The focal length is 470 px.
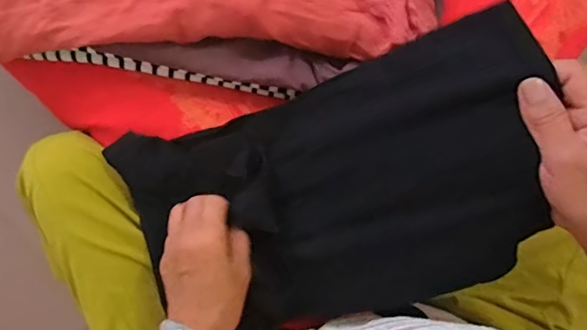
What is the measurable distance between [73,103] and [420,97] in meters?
0.357

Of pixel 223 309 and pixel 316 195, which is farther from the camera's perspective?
pixel 316 195

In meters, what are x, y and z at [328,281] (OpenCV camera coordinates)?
(0.032, 0.112, 0.468)

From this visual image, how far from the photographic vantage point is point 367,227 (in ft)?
1.536

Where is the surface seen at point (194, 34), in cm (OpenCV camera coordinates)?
(-9.5, -12.5, 44.1)

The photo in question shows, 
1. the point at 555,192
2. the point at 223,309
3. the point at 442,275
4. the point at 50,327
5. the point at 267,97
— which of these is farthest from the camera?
the point at 50,327

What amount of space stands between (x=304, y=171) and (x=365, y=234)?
83 mm

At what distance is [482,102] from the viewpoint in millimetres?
404

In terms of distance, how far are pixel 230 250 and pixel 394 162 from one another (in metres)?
0.172

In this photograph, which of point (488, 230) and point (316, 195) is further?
point (316, 195)

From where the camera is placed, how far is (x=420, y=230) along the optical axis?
454mm

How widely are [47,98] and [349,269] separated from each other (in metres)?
0.382

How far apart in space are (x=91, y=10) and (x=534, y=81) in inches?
14.85

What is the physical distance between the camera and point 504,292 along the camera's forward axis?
522 millimetres

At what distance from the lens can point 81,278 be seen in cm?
45.5

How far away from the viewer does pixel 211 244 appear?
394 millimetres

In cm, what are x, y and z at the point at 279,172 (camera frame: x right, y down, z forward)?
(-1.5, 0.7, 47.7)

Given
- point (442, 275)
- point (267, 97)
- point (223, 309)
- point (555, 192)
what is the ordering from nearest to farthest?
point (555, 192) < point (223, 309) < point (442, 275) < point (267, 97)

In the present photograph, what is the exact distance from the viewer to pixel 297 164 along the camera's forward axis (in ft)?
1.561

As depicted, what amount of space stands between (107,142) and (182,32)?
154mm

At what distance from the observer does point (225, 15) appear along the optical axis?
438 mm

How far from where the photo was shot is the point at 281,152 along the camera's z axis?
0.475 m
